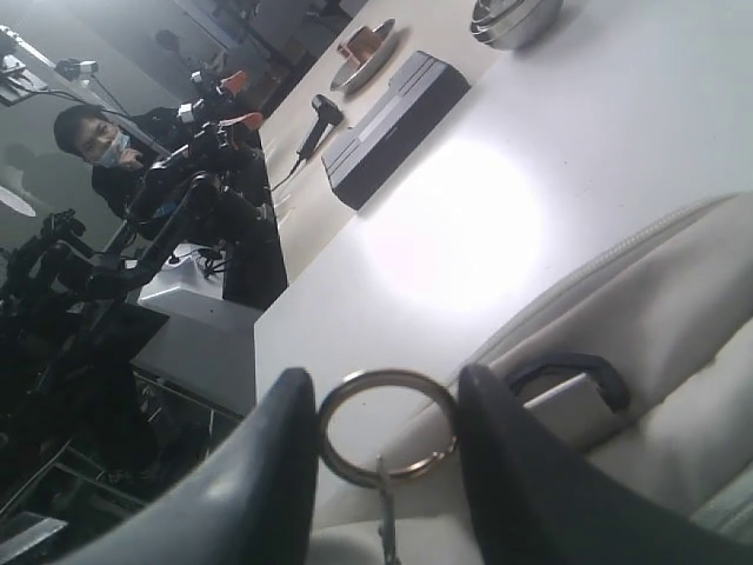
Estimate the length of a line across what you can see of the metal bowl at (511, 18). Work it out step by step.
Real span ≈ 11.4 cm
Edge pixels: (470, 25), (547, 25)
Span in the image = 547 - 470 = 77 px
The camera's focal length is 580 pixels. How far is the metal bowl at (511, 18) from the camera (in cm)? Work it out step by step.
Distance from the camera = focal length × real span / span in the image = 580 × 11.4 / 77 = 85.9 cm
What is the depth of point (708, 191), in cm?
43.9
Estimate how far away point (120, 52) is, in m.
3.350
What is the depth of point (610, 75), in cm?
64.3
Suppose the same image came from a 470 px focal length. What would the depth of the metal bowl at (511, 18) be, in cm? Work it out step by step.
Distance from the camera = focal length × real span / span in the image = 470 × 11.4 / 77 = 69.6 cm
